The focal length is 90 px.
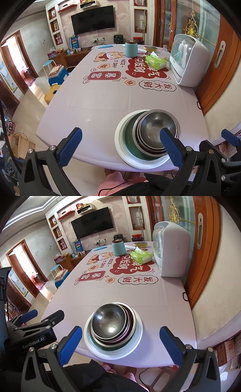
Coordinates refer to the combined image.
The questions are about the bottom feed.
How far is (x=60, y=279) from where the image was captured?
1.250 meters

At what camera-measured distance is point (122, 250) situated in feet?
2.258

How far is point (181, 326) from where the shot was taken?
279 mm

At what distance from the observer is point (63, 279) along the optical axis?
128.0cm

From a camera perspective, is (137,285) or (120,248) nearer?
(137,285)

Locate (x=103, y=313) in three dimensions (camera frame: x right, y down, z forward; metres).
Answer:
(-0.052, 0.040, 0.275)

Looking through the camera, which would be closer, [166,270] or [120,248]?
[166,270]

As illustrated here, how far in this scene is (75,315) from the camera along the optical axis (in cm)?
41.0

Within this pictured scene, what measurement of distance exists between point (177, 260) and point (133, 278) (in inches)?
10.05

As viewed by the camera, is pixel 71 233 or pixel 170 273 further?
pixel 71 233

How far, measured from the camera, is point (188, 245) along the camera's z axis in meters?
0.270

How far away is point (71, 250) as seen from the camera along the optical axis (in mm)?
2195

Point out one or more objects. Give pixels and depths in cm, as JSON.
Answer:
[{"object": "white plate", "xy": [138, 341], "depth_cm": 27.5}]

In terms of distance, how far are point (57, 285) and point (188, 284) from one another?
68.72 inches

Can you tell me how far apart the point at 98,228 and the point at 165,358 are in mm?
2540

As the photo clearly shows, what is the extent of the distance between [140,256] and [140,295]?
11.49 inches

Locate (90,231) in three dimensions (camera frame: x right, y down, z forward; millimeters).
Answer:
(-765, -1736, 1799)

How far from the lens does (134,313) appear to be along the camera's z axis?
0.270 m
